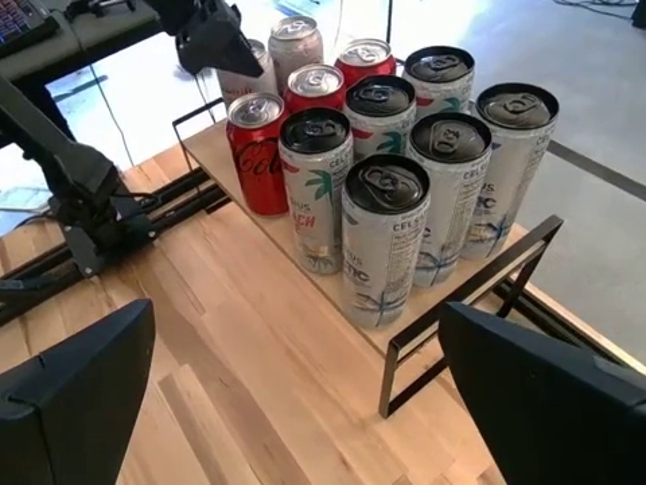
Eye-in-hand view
Question: Distance of the red can at pixel (256, 109) from the lens? (Unit: centimetres)
Answer: 41.2 cm

Question: How should I move — left/right, up/down — so the gripper aims at the red can at pixel (256, 109)? (Unit: centimetres)
Answer: 2.2 cm left; 2.8 cm up

Question: What's the along-axis gap between the gripper tips and the canned beverage at pixel (316, 150)? (Unit: centimetres)
Answer: 22.5 cm

Question: Relative to my gripper, is the canned beverage at pixel (316, 150) on the left or the right?
Answer: Right

